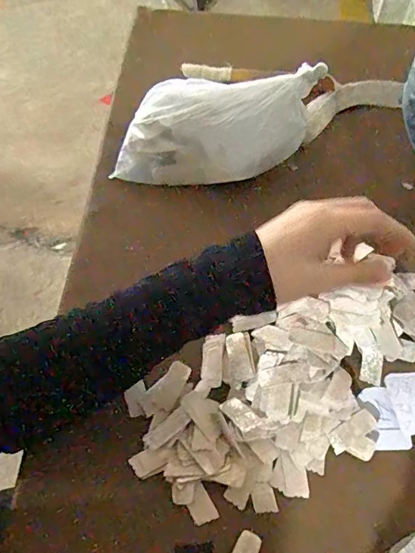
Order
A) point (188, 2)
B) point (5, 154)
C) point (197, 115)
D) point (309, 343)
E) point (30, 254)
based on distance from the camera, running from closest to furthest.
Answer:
point (309, 343) < point (197, 115) < point (30, 254) < point (5, 154) < point (188, 2)

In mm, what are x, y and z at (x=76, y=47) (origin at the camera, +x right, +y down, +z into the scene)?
(-429, -760, 1568)

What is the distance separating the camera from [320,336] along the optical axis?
0.377m

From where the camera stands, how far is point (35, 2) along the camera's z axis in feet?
5.298

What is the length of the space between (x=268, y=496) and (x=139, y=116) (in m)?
0.380

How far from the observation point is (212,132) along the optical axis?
447 millimetres

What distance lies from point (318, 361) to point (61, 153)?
125.9 cm

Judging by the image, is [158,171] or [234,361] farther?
[158,171]

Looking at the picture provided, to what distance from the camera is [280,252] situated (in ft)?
0.957

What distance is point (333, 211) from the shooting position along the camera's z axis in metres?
0.291

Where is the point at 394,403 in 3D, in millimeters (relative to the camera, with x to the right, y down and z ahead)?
(158, 108, 359)

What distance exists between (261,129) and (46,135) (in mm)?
1175

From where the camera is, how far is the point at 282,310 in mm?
402

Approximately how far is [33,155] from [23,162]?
0.120 feet

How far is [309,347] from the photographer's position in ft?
1.214

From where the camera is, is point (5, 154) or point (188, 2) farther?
point (188, 2)

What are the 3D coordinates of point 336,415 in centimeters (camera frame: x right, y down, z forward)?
(10.5, 11.4, 35.0)

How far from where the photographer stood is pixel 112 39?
1.579 m

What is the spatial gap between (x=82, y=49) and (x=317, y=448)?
1587mm

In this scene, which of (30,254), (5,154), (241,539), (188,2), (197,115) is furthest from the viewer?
(188,2)

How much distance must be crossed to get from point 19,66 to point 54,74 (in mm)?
102

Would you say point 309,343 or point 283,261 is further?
point 309,343

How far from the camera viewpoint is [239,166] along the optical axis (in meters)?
0.458
